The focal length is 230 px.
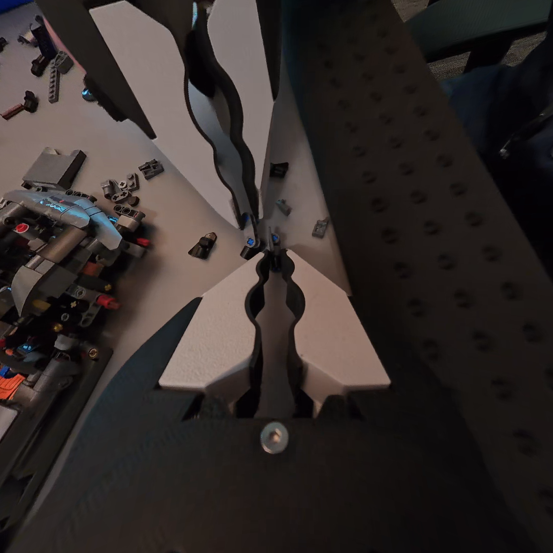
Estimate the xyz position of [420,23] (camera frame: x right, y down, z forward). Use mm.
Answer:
(191, -335, 307)

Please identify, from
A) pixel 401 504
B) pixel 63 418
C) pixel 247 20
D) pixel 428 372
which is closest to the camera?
pixel 401 504

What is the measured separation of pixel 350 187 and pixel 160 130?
0.366 ft

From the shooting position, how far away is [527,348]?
0.112 m

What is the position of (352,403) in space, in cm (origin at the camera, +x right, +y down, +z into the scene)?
(2.0, 3.3, 6.0)

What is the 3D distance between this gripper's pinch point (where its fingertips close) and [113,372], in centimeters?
13.6

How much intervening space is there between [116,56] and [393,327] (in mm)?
170

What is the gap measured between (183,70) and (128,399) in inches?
4.93

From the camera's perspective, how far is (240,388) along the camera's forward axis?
0.071m

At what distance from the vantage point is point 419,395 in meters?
0.061

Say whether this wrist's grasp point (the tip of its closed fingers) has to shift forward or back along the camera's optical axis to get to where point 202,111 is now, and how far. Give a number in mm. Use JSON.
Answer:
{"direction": "forward", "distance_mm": 63}

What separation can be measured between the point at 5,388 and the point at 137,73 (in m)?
0.192

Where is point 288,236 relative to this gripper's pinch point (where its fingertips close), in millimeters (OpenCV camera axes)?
(9, -13, 17)

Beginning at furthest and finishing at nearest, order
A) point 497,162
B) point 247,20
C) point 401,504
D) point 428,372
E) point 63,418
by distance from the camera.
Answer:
point 497,162
point 63,418
point 247,20
point 428,372
point 401,504

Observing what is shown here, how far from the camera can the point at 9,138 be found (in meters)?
0.241

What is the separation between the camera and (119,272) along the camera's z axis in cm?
17.8

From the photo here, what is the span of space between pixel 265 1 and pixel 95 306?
18.8 centimetres

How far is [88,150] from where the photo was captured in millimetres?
221

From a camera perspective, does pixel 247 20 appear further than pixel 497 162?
No

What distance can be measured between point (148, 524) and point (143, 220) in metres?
0.195

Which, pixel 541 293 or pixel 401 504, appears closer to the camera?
pixel 401 504

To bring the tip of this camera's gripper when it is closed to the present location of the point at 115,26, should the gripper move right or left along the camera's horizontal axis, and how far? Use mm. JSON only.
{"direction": "left", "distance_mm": 59}

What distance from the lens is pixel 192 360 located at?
6.9 cm

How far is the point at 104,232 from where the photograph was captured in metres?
0.148

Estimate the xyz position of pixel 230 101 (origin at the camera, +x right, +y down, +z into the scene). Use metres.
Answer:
(-0.024, -0.091, 0.121)

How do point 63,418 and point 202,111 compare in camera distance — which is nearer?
point 63,418

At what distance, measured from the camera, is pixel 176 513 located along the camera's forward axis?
0.040m
